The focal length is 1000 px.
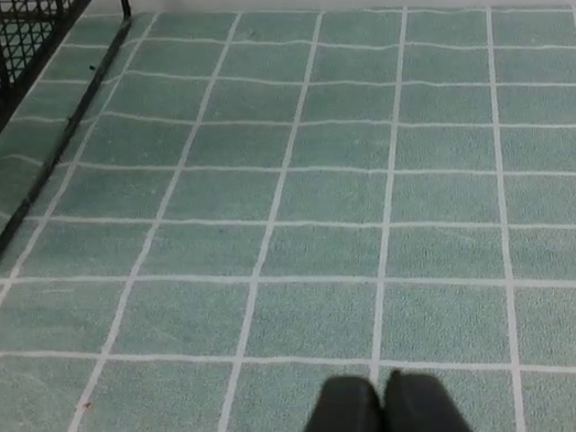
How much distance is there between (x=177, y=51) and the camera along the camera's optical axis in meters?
0.551

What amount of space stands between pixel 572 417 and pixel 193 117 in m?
0.248

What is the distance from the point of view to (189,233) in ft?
1.360

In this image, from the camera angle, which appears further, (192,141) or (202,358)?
(192,141)

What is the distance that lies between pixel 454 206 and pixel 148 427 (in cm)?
16.1

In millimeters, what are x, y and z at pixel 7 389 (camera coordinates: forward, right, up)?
(350, -96, -59)

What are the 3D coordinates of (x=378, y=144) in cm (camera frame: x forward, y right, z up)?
(45.8, 4.2, 3.3)

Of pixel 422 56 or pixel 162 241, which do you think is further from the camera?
pixel 422 56

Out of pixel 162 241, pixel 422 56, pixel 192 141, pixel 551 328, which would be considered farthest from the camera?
pixel 422 56

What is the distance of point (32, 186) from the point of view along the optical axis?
450 millimetres

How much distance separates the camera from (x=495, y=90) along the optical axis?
491 mm

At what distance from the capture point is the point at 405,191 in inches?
16.87

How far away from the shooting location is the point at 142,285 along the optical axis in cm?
39.0

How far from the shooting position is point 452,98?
19.20 inches

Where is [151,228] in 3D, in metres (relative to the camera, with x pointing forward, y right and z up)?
(0.419, -0.057, -0.005)

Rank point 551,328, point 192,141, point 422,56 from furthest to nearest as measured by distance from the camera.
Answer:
point 422,56 > point 192,141 > point 551,328

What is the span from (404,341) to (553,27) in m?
0.263

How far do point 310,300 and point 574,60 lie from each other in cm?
22.6

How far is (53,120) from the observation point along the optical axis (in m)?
0.497

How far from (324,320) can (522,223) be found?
0.318 feet

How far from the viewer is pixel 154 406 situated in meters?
0.338

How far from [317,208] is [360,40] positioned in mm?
158

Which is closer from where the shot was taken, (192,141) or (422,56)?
(192,141)
